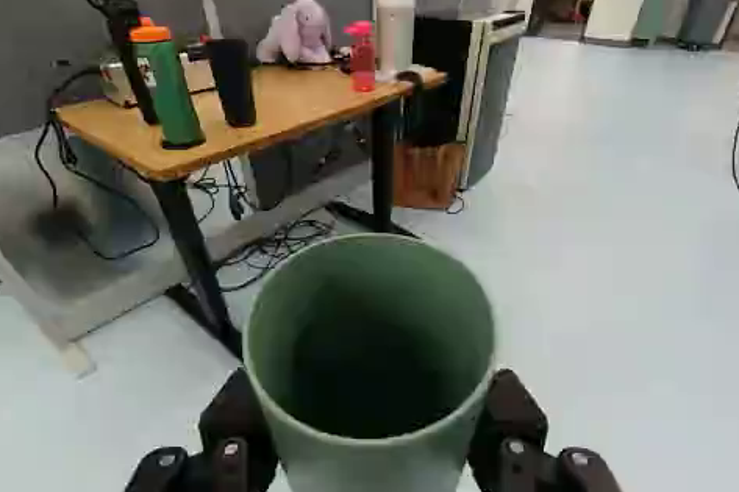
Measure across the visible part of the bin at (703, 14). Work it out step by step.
True size ≈ 72.9 cm
Edges: (685, 9), (730, 23)
Apparent size = √((730 − 685)² + (23 − 9)²) = 47 px
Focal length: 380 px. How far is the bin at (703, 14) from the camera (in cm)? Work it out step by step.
Distance from the camera = focal length × true size / apparent size = 380 × 72.9 / 47 = 589.4 cm
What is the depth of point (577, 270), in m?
1.552
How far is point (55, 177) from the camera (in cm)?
108.4
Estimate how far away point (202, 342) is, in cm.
115.7
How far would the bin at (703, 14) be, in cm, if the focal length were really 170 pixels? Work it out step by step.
Distance from the camera = focal length × true size / apparent size = 170 × 72.9 / 47 = 263.7 cm
